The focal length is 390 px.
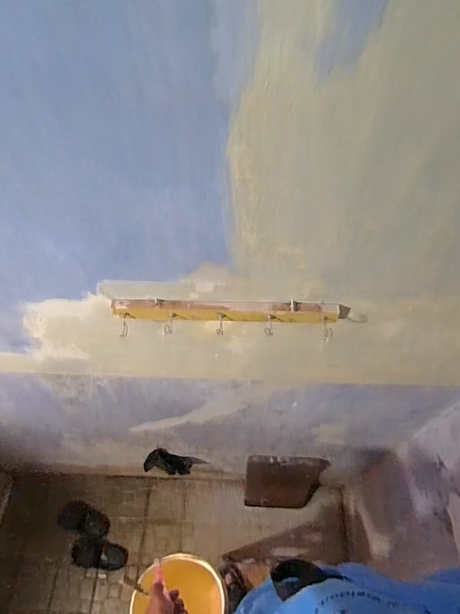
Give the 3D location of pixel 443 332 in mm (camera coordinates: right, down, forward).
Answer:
(402, 50, 729)

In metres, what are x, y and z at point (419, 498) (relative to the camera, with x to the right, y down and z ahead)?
(0.604, 0.612, 1.220)

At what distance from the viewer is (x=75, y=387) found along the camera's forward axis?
104.4 centimetres

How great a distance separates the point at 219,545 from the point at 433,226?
6.530 feet

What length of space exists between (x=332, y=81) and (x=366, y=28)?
0.152 ft

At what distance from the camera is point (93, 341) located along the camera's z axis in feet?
2.653

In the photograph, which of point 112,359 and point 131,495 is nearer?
point 112,359

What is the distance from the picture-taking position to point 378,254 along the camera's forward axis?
0.556 meters

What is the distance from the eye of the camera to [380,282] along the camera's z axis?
24.33 inches

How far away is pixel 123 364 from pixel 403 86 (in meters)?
0.774

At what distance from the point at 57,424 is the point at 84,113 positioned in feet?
3.843

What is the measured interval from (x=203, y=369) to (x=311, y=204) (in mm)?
537

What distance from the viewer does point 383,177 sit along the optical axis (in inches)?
17.62

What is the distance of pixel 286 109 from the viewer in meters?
0.385

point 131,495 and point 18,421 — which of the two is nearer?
point 18,421

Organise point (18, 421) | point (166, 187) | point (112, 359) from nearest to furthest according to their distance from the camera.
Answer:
point (166, 187) → point (112, 359) → point (18, 421)

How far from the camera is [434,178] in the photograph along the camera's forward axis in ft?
1.482

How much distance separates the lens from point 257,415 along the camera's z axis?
1155 mm

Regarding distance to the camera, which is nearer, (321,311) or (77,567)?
(321,311)

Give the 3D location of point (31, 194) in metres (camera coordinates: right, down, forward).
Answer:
(-0.250, -0.141, 0.489)

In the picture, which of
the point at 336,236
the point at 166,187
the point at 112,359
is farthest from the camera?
the point at 112,359

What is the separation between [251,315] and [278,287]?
0.080m

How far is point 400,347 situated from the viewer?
77.8 cm
